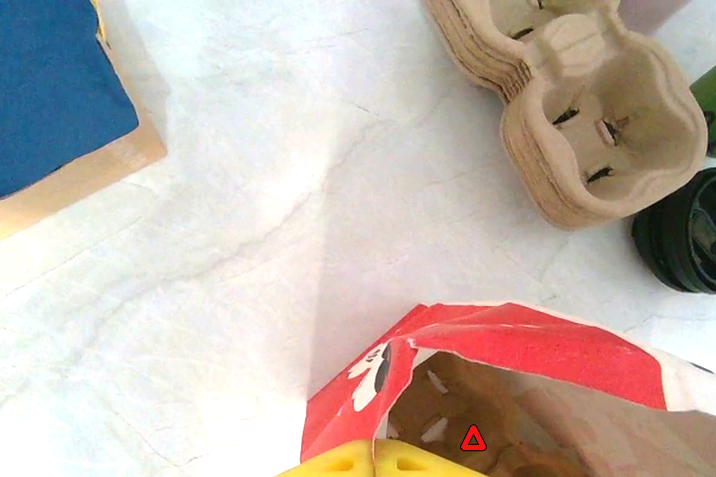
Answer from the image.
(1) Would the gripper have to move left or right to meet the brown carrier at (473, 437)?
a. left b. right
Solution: b. right
